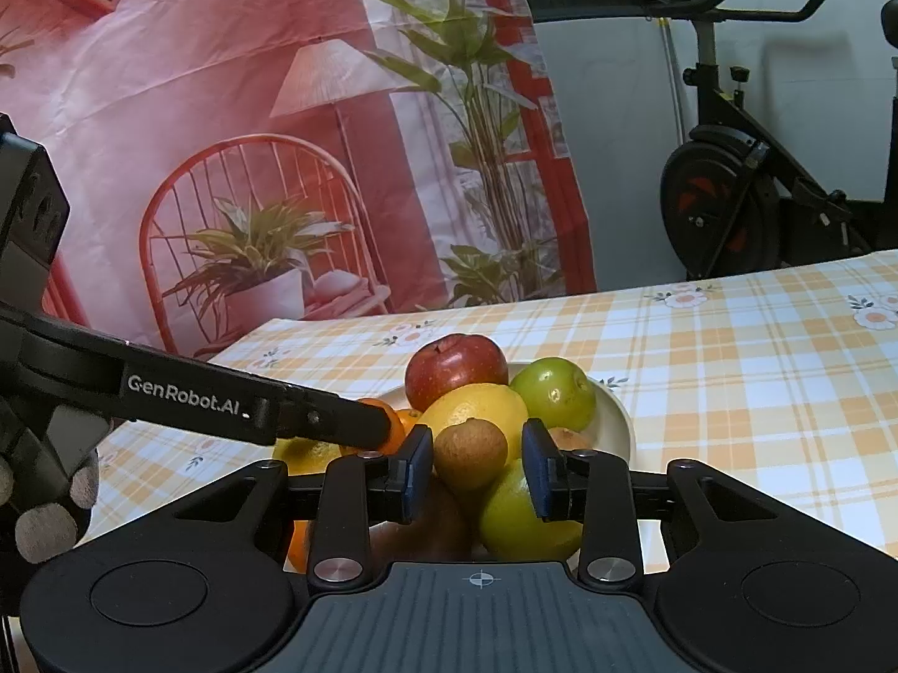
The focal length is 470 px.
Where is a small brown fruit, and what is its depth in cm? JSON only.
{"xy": [471, 453], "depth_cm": 16.2}
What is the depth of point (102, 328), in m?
0.580
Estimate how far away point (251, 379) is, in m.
0.119
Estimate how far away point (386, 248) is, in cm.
83.2
